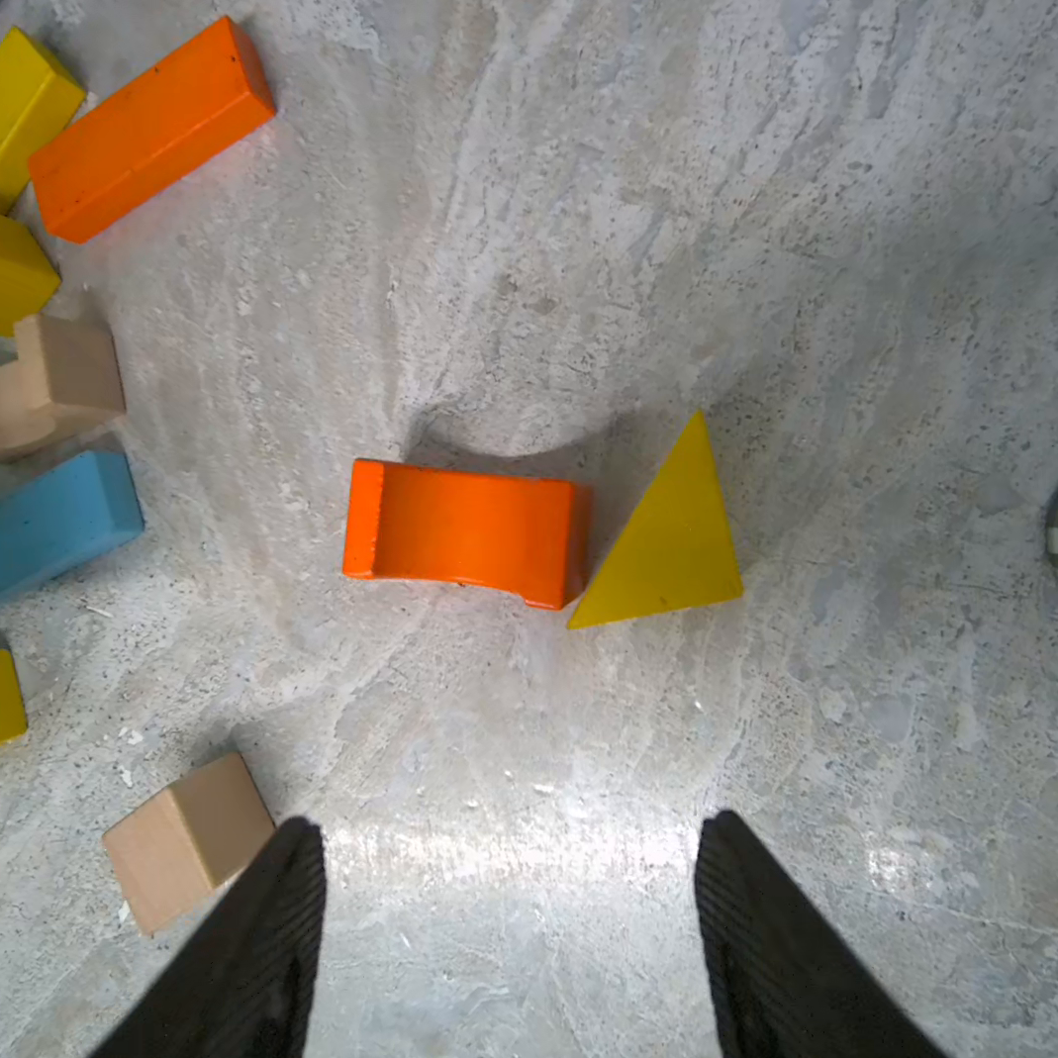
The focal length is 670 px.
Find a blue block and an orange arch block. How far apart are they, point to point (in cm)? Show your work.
Blue block: at (65, 520), depth ~ 22.0 cm
Orange arch block: at (434, 524), depth ~ 17.7 cm
Offset in the image plane ~ 12.6 cm
Depth offset = 22.0 - 17.7 = 4.3 cm
Total distance = sqrt(offset in the image plane**2 + depth offset**2) = sqrt(12.6**2 + 4.3**2) = 13.3 cm
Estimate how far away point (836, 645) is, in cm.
17.0
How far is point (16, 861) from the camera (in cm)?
23.5
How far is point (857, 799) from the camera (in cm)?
16.6
